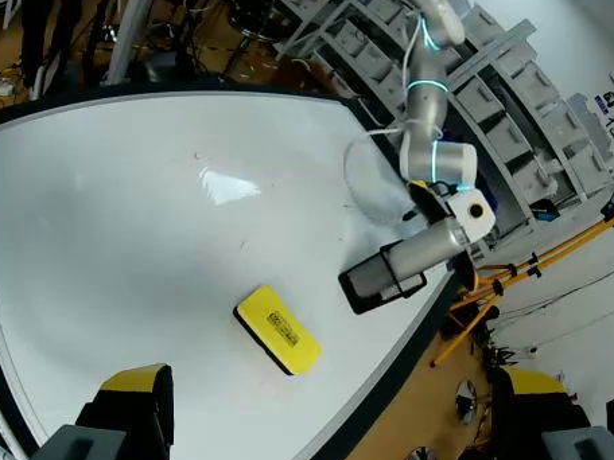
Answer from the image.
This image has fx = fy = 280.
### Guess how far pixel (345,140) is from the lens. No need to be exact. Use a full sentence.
The camera sees pixel (345,140) at a depth of 27 in.

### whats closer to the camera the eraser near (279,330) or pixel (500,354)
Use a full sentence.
Of the eraser near (279,330) and pixel (500,354), nearest the camera position is the eraser near (279,330).

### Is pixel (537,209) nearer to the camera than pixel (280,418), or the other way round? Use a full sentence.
Pixel (280,418) and pixel (537,209) differ in depth, and the closer of them is pixel (280,418).

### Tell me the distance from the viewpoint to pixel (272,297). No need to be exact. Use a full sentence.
Relative to the camera, pixel (272,297) sits at a depth of 13 in.

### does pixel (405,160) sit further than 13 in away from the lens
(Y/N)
Y

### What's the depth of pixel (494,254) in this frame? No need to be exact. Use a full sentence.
The depth of pixel (494,254) is 71 in.

